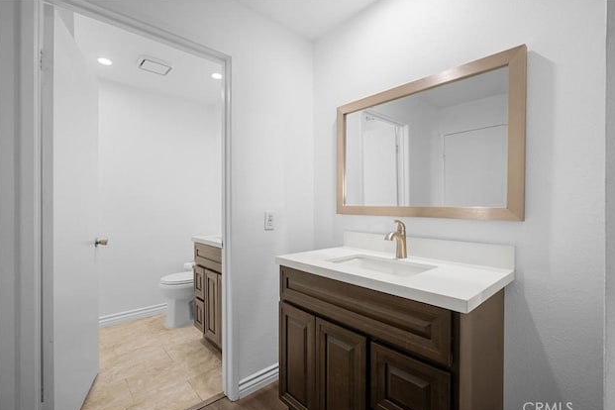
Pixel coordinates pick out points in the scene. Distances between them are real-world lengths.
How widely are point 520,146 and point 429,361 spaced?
0.94 metres

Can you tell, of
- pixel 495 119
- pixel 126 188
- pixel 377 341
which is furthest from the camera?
pixel 126 188

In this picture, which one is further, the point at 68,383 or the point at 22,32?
the point at 68,383

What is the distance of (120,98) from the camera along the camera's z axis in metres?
2.84

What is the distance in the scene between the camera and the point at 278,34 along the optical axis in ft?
6.25

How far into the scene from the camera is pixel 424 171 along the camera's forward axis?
1.51m

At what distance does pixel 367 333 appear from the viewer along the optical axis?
1.08 meters

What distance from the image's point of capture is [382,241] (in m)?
1.67

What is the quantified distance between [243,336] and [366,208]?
1.10 metres

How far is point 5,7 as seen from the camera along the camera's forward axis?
3.50ft

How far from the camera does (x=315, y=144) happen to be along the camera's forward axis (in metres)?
2.12

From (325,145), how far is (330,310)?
4.00 ft

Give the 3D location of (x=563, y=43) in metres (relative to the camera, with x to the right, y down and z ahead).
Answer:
(0.98, -0.62, 1.07)

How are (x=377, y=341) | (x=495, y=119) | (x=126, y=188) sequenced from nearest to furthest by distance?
(x=377, y=341) → (x=495, y=119) → (x=126, y=188)

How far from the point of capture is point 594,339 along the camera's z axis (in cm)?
99

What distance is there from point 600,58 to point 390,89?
858 mm

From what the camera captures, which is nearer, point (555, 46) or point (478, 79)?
point (555, 46)

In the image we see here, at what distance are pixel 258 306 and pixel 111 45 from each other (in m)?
2.21

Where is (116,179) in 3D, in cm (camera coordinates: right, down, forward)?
(-191, -25, 284)

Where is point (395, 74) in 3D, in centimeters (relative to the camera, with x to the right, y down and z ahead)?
(51, -75, 161)

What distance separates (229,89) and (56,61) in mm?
768

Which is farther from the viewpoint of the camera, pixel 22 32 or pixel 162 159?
pixel 162 159

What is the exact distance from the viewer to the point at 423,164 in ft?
4.98
